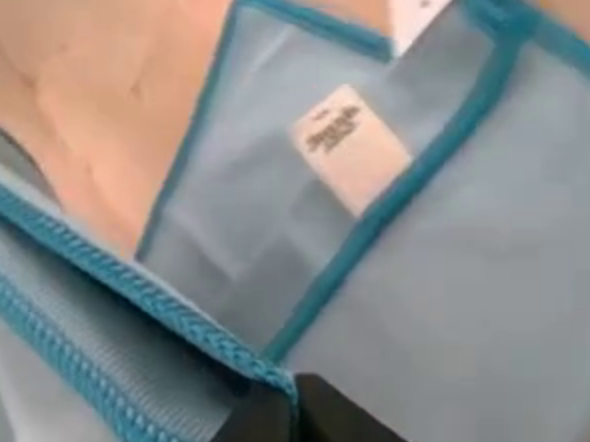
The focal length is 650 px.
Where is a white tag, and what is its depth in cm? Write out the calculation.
Pixel: (355, 155)
Edge pixels: (320, 175), (381, 120)
Span in pixels = sqrt((381 - 320)**2 + (175 - 120)**2) = 82 px
True span ~ 2.4 cm
Depth = focal length * true span / span in pixels = 650 * 2.4 / 82 = 19.0 cm
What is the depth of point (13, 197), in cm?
14.2
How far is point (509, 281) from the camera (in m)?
0.16
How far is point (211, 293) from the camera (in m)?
0.23
